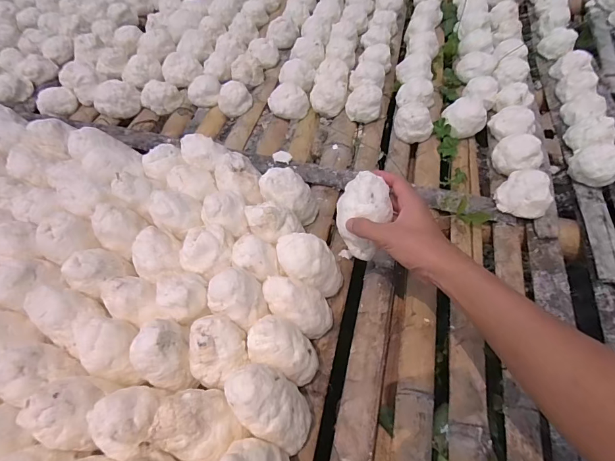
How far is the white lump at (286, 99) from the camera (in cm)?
77.7
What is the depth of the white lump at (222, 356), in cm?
42.3
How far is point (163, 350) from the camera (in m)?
0.389
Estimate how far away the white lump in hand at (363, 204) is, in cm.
48.4
